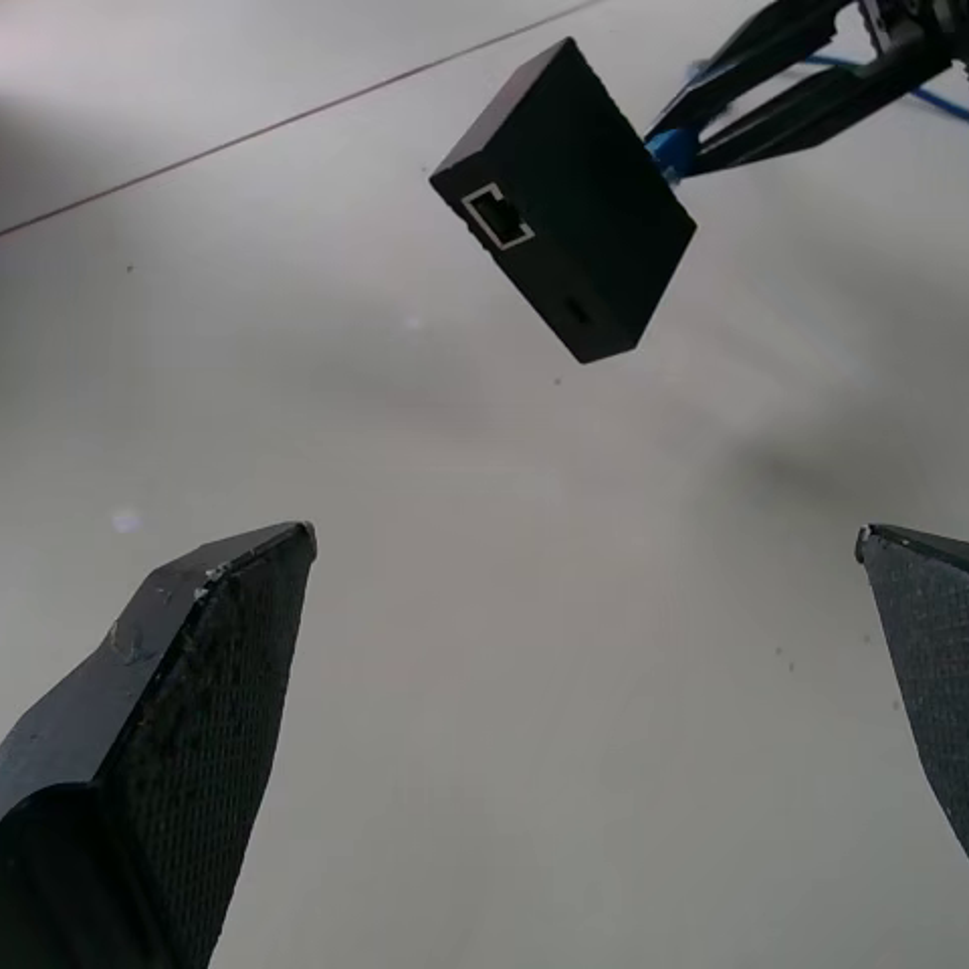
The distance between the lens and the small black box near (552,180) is 0.153 m.
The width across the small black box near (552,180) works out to 0.052 m.
